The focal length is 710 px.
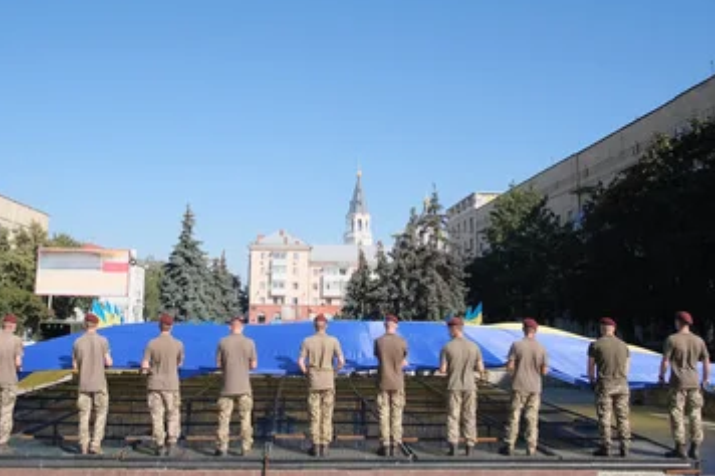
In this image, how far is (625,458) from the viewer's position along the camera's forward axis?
946 centimetres

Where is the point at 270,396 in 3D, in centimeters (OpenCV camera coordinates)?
(-185, 333, 1502)

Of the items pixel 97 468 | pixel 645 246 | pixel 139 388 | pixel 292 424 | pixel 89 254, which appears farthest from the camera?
pixel 89 254

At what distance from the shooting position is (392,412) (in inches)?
376

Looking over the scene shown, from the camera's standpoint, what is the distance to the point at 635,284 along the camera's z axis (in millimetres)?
34698

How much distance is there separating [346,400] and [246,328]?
12.1 feet

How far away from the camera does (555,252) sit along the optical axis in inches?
1949

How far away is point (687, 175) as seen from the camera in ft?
104

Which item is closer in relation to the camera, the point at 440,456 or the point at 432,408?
the point at 440,456

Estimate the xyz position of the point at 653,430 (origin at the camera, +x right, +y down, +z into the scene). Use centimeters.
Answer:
(646, 422, 1647)

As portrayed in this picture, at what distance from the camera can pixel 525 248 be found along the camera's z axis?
53.2 metres

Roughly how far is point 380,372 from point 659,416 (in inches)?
521

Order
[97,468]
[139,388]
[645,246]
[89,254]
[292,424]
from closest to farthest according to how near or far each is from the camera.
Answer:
[97,468]
[292,424]
[139,388]
[645,246]
[89,254]

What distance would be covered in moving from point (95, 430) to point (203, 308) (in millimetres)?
47110

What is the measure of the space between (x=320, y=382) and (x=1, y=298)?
44739 millimetres

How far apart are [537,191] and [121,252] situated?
135 ft

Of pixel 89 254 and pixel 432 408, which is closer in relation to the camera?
pixel 432 408

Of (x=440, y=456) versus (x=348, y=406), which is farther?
(x=348, y=406)

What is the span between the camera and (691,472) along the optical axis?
9526 mm

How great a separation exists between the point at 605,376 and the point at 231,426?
582 centimetres

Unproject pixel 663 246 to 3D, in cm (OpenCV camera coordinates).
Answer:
(1281, 31, 3133)

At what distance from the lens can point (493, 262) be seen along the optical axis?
57015 millimetres

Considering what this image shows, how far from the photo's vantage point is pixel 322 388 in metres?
9.24
